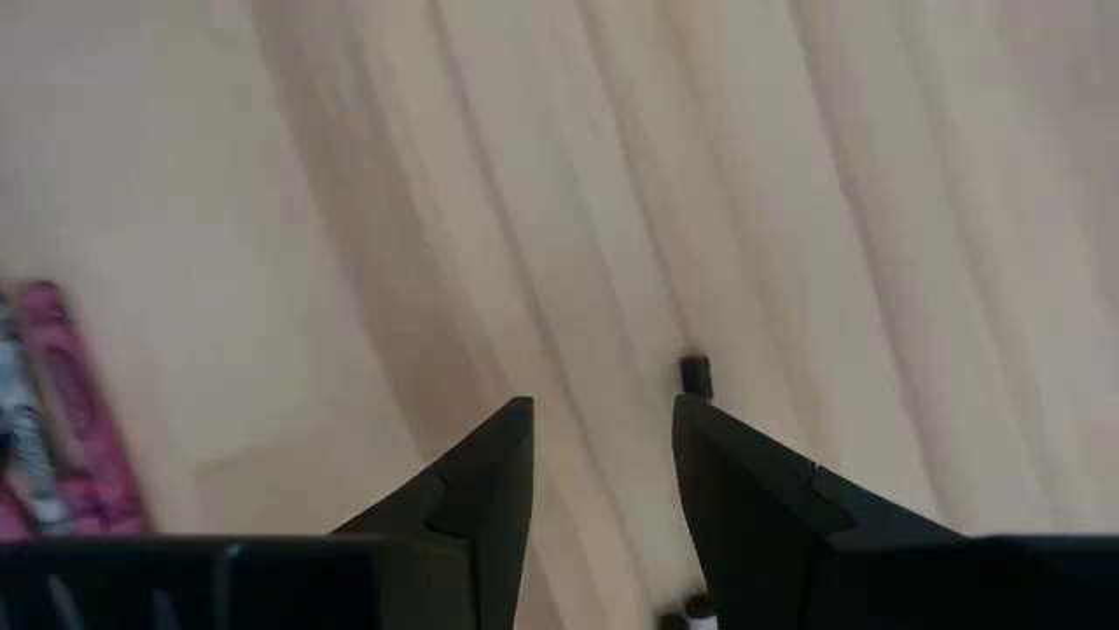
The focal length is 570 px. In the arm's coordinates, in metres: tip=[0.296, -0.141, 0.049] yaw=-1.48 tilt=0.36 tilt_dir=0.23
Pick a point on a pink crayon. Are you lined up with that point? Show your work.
Pink crayon: at (98, 492)
Spot straight below the gripper: (600, 382)
Offset right in the image ≈ -0.147 m
Offset up in the image ≈ -0.034 m
Image right, in the arm's axes = (cos(yaw), sin(yaw)) = (cos(-1.48), sin(-1.48)) = (0.091, -0.996)
Image up, in the arm's axes = (-sin(yaw), cos(yaw)) = (0.996, 0.091)
Move = offset right × image right + offset up × image up = -0.147 × (0.091, -0.996) + (-0.034) × (0.996, 0.091) = (-0.047, 0.143) m
New position = tip + move = (0.296, -0.141) + (-0.047, 0.143) = (0.249, 0.002) m
Length of the move = √((-0.047)² + 0.143²) = 0.151 m
Lined up (within 0.02 m)? 0.151 ≥ 0.02, so no
